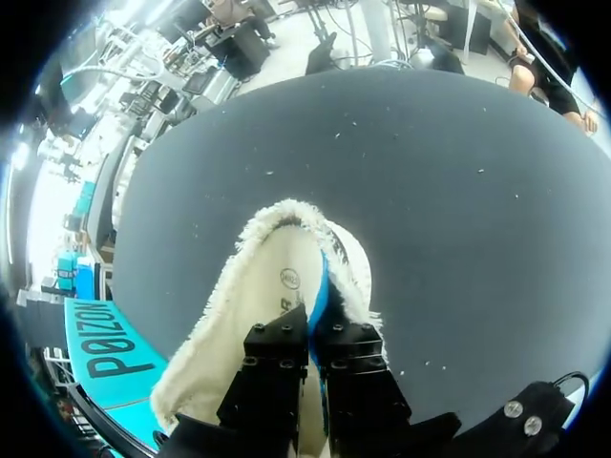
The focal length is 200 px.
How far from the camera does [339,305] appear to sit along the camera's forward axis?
0.288 feet

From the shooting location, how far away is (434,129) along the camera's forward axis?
0.405ft

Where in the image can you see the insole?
(323, 286)

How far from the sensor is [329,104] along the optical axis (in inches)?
6.37

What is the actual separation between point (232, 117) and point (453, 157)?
9.70 inches

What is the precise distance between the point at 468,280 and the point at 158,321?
0.336 meters

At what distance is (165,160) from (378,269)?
361 mm

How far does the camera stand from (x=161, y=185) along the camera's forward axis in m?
0.248

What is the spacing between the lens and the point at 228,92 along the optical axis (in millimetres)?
1386

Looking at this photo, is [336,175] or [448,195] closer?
[448,195]

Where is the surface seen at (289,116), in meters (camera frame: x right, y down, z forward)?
(-0.022, -0.118, 0.175)

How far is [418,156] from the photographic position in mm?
126

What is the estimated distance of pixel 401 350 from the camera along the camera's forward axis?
10.7 cm

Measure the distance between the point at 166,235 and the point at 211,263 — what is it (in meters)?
0.106

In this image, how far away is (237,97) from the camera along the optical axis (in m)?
0.222

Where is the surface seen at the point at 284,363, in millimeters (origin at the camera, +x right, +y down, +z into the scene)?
(-11, 50, 67)

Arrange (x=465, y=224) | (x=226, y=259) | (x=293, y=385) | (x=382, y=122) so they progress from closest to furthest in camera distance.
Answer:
(x=293, y=385) → (x=465, y=224) → (x=382, y=122) → (x=226, y=259)

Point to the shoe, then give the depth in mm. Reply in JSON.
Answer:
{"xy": [258, 286], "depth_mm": 107}

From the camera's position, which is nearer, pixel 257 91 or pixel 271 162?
pixel 271 162
